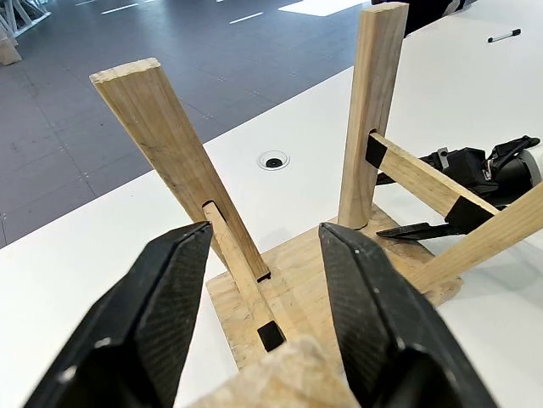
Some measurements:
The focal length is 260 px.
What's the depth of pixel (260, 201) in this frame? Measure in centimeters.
40.2 cm
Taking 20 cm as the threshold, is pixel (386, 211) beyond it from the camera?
yes
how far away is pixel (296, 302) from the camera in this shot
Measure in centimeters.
27.1 cm
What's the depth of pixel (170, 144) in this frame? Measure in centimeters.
15.9 cm
